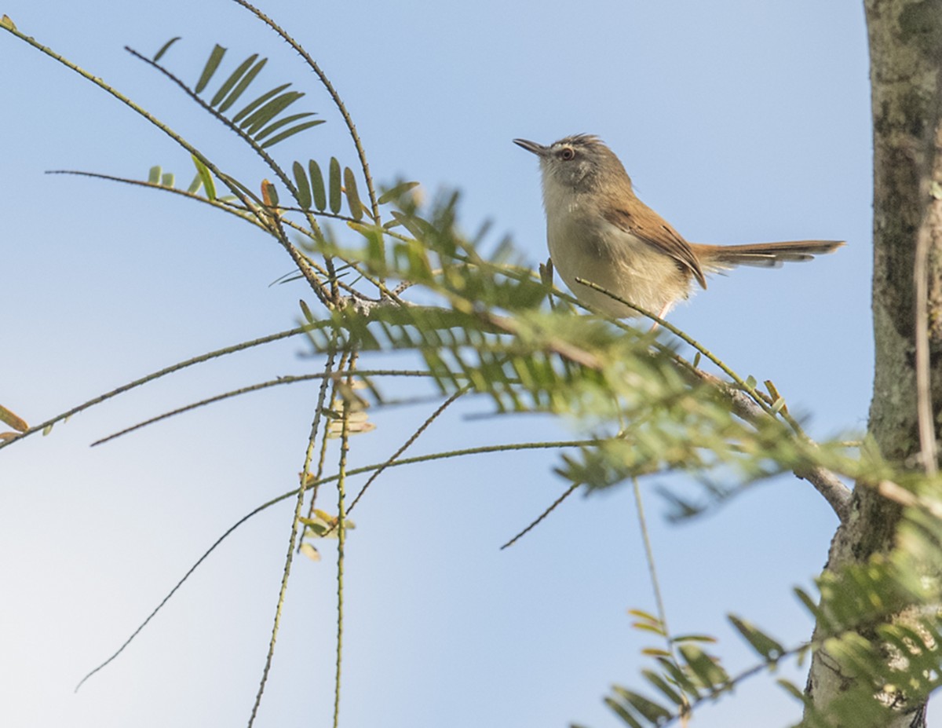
Measured from the camera, the thin branch @ (312, 484) is 531 mm away.
Depth-wise, of the surface at (615, 404) and the green leaflet @ (291, 132), the nearer is the surface at (615, 404).
Relative to the camera, the surface at (436, 235) sits at a depth of 416 mm.
